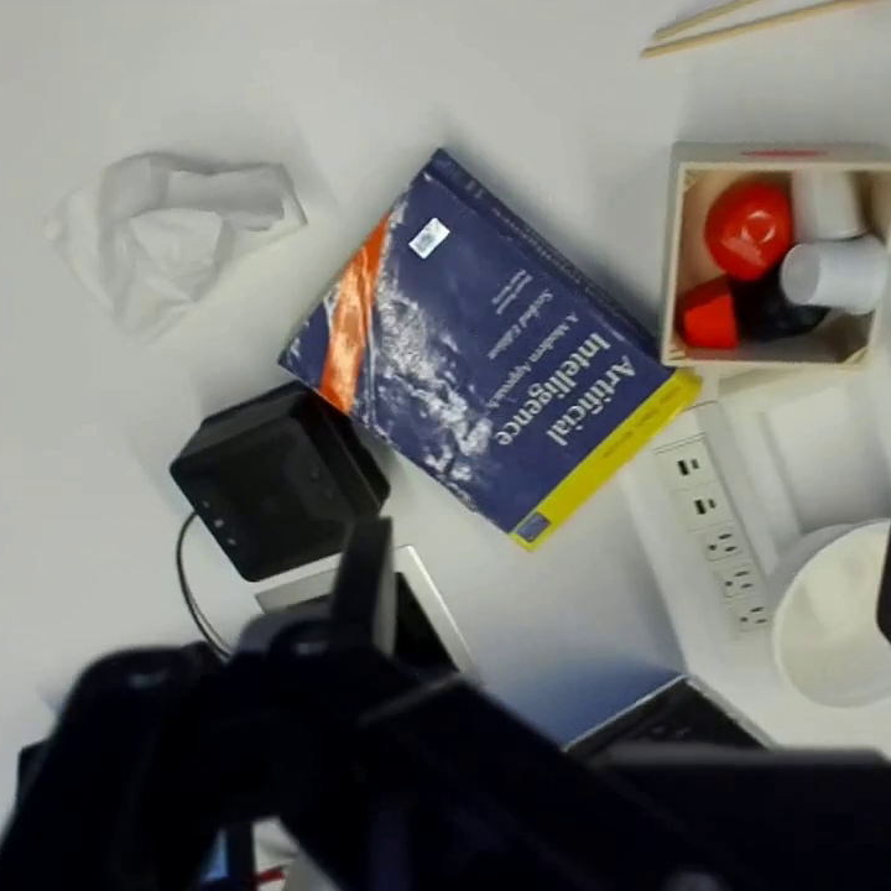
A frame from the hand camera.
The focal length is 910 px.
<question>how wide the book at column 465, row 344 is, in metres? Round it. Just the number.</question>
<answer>0.25</answer>
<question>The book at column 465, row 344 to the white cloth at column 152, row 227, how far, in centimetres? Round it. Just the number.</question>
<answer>24</answer>
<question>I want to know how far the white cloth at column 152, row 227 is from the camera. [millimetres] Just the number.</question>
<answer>660</answer>
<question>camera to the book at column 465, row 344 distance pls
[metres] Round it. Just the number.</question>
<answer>0.66</answer>
